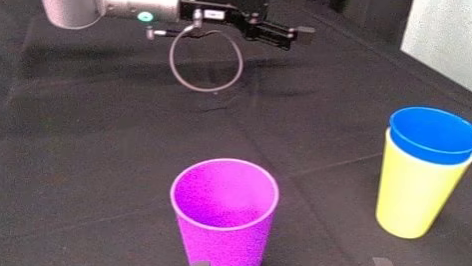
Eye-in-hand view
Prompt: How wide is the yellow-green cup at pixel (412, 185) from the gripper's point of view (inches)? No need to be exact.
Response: 2

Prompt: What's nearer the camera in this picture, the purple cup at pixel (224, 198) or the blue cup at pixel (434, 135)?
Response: purple cup

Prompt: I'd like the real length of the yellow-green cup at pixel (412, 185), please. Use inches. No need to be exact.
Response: 4

